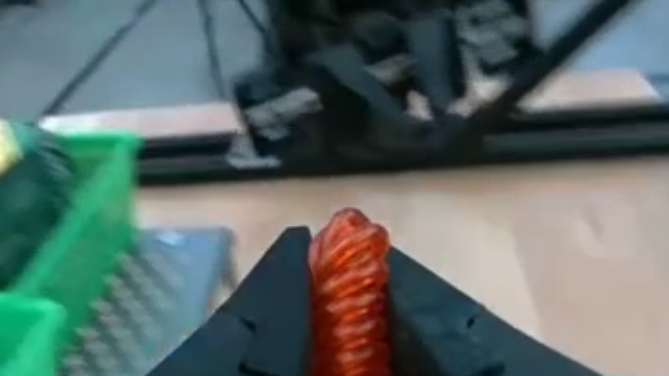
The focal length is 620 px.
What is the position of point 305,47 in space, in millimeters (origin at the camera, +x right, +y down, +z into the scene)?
(-17, -83, 360)

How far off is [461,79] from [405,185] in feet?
0.930

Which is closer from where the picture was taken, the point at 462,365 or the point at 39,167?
the point at 462,365

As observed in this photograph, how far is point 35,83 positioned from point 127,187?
3276mm

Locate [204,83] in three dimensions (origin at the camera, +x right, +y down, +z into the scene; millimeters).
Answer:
(-634, -507, 2947)

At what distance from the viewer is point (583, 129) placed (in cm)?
62.6

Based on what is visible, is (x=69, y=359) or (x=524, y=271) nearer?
(x=69, y=359)

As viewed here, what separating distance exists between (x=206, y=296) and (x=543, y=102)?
515mm

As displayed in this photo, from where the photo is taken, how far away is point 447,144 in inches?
24.34

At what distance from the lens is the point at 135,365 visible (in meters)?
0.247

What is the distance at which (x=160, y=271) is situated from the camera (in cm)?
29.0

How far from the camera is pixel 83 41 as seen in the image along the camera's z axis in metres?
3.585

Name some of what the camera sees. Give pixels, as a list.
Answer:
- orange-red coil ring (349, 294)

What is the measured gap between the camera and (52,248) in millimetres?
235

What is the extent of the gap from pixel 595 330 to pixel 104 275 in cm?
33.2

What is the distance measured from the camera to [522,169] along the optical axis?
1.984 ft

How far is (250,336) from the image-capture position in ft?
0.224
